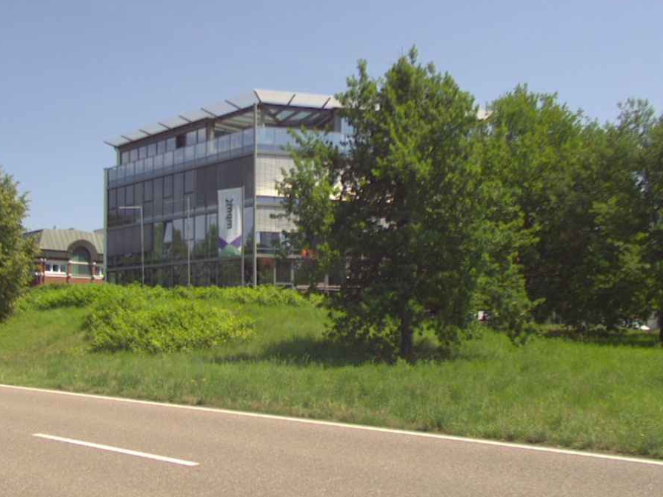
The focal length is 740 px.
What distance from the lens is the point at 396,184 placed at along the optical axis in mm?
25339

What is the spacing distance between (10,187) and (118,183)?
28.7 meters

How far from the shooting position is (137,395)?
1340 centimetres

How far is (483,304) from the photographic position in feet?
77.9

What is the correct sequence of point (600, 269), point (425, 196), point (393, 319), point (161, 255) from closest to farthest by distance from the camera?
point (393, 319)
point (425, 196)
point (600, 269)
point (161, 255)

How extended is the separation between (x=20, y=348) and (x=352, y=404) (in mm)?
27686

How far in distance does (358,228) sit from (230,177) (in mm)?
27777

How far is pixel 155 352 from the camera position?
29185 millimetres

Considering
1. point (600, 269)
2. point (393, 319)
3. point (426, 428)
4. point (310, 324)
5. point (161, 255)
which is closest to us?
point (426, 428)

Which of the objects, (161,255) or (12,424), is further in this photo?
(161,255)

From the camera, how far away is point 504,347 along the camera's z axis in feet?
91.7

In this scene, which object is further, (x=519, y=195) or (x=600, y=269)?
(x=600, y=269)

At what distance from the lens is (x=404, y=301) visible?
73.9 feet

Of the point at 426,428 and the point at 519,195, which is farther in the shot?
the point at 519,195

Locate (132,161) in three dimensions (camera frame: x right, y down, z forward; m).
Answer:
(-17.05, -7.32, 61.95)

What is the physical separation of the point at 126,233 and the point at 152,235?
3.30 metres

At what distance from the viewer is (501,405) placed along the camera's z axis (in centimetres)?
1216

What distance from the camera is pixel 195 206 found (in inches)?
2043

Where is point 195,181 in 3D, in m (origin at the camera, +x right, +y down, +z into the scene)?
(-9.73, -4.65, 52.15)

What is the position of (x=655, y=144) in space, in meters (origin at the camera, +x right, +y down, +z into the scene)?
(12.90, -3.99, 32.77)

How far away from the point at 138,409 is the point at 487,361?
41.0ft

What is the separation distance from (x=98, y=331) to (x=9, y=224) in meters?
6.60

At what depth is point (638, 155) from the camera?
34002 mm
